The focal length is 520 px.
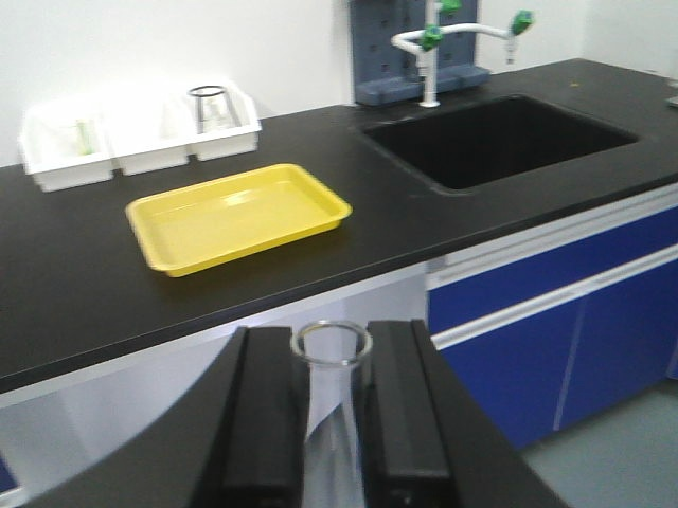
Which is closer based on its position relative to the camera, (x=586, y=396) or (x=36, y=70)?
(x=36, y=70)

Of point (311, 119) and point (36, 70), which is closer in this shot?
point (36, 70)

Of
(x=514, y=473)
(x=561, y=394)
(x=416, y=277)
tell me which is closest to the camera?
(x=514, y=473)

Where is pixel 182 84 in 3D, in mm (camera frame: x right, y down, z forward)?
(-357, -363, 1282)

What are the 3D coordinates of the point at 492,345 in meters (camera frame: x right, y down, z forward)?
(0.321, 0.223, 1.032)

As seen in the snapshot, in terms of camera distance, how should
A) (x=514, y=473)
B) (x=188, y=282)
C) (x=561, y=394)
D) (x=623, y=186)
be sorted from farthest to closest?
(x=561, y=394), (x=623, y=186), (x=188, y=282), (x=514, y=473)

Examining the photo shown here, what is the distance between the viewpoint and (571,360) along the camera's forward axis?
3.910 ft

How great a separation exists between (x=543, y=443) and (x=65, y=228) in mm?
1288

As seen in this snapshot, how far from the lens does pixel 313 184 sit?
96.5 cm

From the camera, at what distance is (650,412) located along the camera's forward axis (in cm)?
147.1

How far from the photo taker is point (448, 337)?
3.176ft

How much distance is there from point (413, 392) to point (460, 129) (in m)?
1.391

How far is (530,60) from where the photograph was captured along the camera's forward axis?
167.5 centimetres

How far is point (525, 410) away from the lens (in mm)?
1209

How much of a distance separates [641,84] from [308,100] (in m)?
0.920

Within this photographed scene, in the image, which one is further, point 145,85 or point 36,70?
point 145,85

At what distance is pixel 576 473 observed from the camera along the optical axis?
4.396ft

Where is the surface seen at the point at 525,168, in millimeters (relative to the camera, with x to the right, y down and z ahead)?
(556, -179, 1482)

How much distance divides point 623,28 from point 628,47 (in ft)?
0.194

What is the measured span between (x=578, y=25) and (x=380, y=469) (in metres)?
1.927

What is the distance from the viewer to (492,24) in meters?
1.559

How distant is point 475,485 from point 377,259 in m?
0.730

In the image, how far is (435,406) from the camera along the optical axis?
91mm
